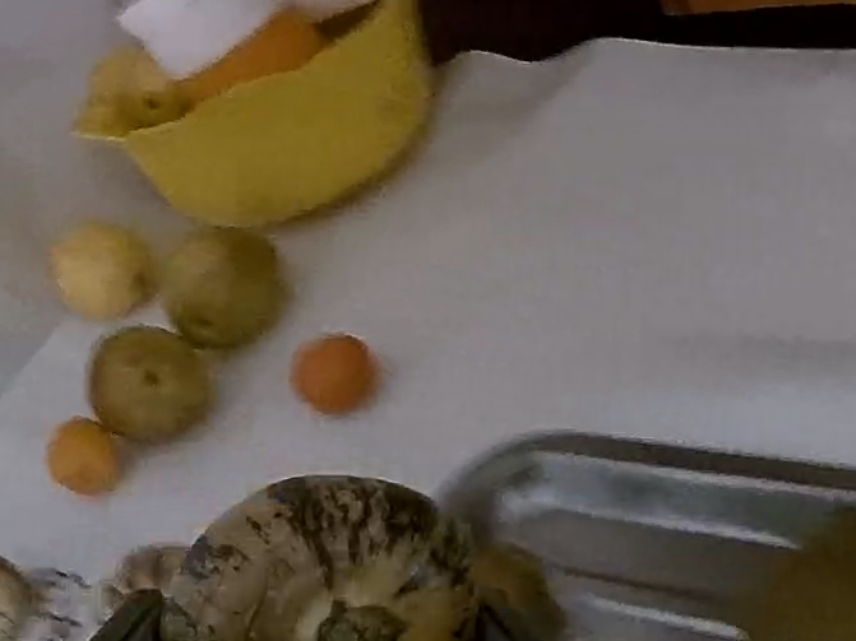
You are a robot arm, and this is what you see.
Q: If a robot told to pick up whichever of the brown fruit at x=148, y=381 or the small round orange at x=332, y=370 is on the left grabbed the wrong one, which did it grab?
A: The small round orange
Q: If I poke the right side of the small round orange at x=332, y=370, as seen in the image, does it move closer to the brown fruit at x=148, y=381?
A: Yes
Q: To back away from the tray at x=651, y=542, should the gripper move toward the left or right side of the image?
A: Left
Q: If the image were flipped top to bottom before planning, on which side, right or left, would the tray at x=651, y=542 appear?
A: Right
